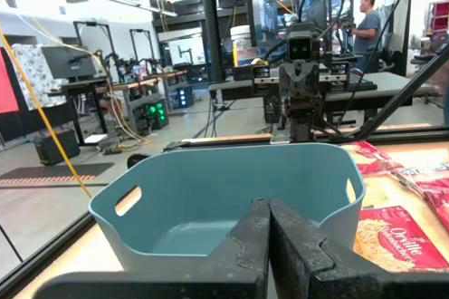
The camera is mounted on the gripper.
end effector lateral offset to the teal-blue plastic bin at (200, 185)	Left 7.4 centimetres
the teal-blue plastic bin at (200, 185) depth value	44.5 centimetres
